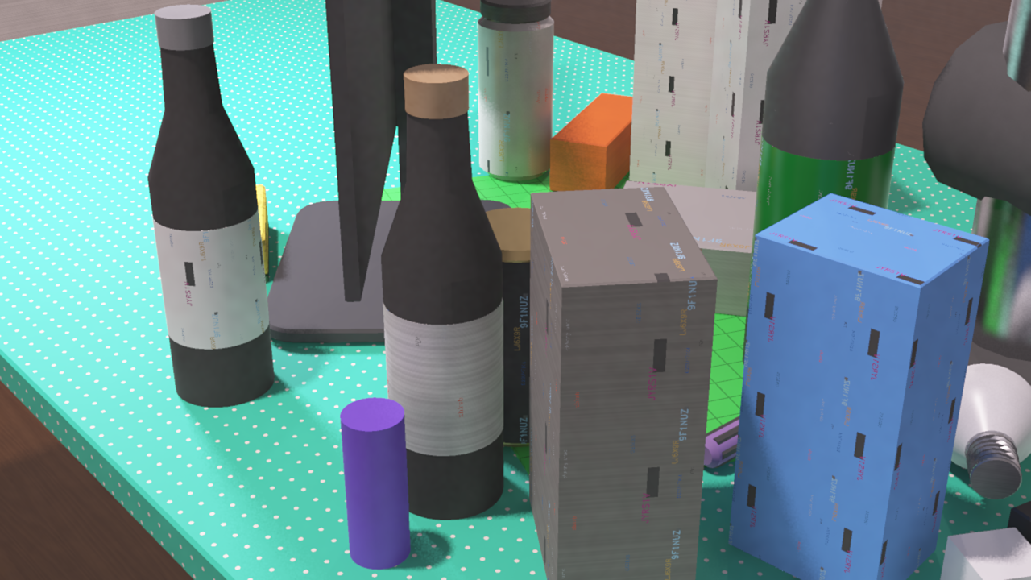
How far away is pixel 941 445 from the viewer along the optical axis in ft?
2.042

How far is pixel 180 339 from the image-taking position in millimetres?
772

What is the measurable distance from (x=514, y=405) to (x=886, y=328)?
9.25 inches

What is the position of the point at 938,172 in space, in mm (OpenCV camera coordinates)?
(248, -69, 774)

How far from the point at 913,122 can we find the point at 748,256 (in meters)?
2.966

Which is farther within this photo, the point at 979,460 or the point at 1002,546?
the point at 979,460

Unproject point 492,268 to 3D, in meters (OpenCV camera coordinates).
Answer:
(-0.011, -0.010, 0.638)

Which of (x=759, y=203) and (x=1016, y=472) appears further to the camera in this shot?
(x=759, y=203)

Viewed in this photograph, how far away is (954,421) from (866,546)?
0.244 feet

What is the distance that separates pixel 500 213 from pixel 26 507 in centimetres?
155.2

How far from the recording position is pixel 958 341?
23.50 inches

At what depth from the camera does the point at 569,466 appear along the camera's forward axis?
1.888 ft

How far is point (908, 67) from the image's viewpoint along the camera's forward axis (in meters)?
4.102

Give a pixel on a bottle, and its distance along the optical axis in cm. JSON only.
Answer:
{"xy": [206, 225], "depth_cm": 73.5}

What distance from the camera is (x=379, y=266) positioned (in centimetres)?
93.5

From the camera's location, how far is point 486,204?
1037mm

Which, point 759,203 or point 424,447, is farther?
point 759,203

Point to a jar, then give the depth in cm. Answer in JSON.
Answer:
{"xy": [515, 88], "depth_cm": 106.5}

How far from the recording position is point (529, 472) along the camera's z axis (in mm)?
695
